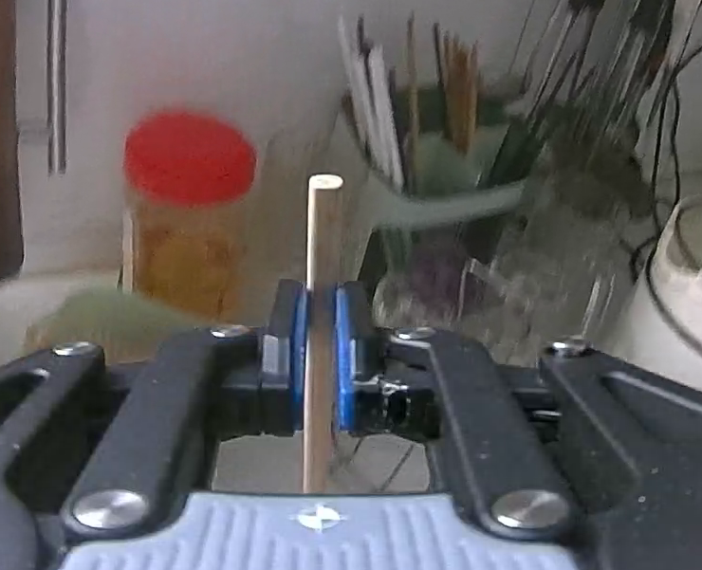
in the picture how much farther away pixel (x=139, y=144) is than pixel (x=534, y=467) By about 0.397 m.
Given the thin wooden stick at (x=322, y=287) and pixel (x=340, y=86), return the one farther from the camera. Pixel (x=340, y=86) is further.
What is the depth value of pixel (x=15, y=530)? Pixel (x=15, y=530) sits about 0.060 m away.
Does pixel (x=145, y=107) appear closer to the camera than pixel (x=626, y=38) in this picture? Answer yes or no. Yes.
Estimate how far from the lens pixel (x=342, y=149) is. Its depth is about 0.557 m.
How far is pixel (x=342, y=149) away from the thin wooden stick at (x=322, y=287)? Straight line: 0.441 m.
